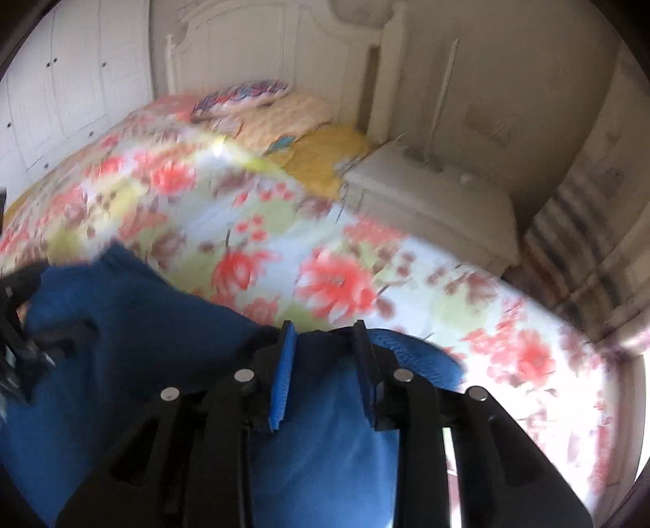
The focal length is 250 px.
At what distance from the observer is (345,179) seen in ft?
2.19

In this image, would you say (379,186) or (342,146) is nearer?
(379,186)

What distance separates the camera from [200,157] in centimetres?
35.7

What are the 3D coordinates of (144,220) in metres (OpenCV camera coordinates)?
(-0.250, -0.066, 0.278)

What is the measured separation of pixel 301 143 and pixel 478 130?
2.093 feet

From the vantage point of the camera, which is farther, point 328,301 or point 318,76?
point 318,76

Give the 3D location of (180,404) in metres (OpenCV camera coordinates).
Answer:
(-0.044, 0.041, 0.059)

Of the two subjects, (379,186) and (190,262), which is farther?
(379,186)

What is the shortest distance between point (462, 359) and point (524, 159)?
86.2cm

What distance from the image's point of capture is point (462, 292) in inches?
10.15

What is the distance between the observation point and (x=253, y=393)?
0.07m

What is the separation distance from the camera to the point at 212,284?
23.5cm

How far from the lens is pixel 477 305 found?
249 millimetres

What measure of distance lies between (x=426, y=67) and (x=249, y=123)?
2.106ft

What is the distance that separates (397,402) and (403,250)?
9.32 inches

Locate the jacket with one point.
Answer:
(134,321)

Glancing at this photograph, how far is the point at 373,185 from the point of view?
0.65 m

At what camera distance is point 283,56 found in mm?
783
